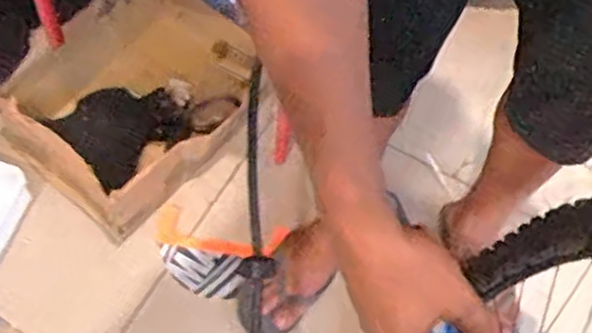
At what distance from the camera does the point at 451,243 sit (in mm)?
1045

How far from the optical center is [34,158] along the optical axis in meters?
1.087

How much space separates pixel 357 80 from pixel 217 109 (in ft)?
2.586

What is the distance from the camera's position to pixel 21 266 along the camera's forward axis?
105.4 cm

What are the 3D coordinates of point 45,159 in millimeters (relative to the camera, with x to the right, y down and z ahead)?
(-417, -11, 1092)

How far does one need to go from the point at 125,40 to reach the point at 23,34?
0.688 ft

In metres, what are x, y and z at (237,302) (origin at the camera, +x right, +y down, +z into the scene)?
(-0.093, 0.214, 1.067)

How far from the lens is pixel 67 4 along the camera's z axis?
4.098 feet

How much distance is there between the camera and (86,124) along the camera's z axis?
1170 mm

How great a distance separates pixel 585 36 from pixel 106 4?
2.820 feet

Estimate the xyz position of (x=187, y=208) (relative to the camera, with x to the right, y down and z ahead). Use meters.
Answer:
(-0.186, 0.071, 1.142)

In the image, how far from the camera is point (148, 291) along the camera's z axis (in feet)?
3.526

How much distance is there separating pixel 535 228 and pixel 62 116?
0.775 meters

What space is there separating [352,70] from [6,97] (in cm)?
83.0

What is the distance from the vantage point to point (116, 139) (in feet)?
3.843

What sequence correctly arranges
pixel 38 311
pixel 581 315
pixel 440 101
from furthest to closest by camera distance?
pixel 440 101
pixel 38 311
pixel 581 315

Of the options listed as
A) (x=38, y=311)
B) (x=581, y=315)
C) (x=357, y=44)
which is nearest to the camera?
(x=357, y=44)

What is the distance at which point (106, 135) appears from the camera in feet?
3.842

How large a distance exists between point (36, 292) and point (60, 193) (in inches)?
6.47

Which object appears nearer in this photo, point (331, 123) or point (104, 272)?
point (331, 123)

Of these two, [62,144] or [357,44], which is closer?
[357,44]

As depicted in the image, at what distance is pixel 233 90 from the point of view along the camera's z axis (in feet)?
3.973
